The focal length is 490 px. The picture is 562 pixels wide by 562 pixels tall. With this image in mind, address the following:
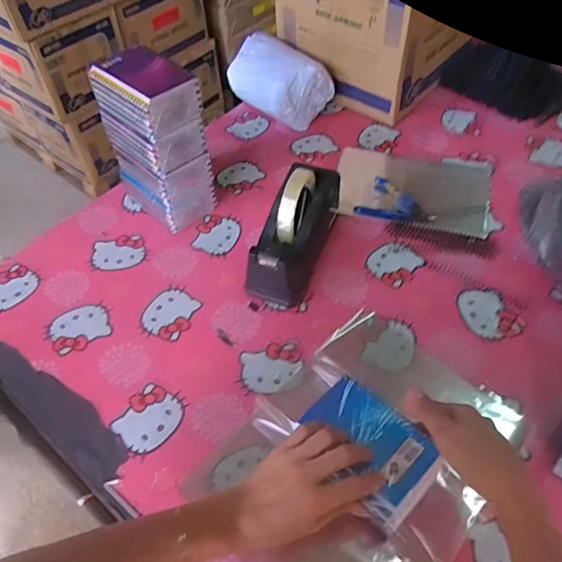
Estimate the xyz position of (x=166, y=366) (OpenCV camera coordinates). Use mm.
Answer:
(-149, 112, 645)

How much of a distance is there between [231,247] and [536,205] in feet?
1.489

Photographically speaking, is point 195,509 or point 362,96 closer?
point 195,509

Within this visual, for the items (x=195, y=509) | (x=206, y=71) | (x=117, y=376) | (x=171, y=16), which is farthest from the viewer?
(x=206, y=71)

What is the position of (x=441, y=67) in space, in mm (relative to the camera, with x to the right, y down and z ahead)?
(324, -430, 995)

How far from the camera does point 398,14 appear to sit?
0.812 meters

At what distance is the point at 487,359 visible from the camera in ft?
2.088

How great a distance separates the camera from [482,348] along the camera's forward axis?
0.648 meters

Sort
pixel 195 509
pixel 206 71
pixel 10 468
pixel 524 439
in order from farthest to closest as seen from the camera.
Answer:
pixel 206 71 > pixel 10 468 > pixel 524 439 > pixel 195 509

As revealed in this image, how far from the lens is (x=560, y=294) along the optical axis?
69.2cm

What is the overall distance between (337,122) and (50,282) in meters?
0.610

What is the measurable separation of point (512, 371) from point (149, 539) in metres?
0.462

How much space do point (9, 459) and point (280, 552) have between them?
1.297 meters

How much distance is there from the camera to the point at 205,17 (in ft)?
7.323

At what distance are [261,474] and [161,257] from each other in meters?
0.409

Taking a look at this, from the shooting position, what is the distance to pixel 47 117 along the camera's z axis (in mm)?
2062

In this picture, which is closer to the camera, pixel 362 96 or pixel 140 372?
pixel 140 372

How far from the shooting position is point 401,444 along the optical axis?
0.502 m

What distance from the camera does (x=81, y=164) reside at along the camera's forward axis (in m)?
2.075

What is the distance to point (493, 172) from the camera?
34.39 inches

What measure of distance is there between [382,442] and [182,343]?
29.9 centimetres

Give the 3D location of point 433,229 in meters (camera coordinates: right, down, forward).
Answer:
(0.241, -0.081, 0.780)

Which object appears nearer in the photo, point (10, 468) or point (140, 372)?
point (140, 372)
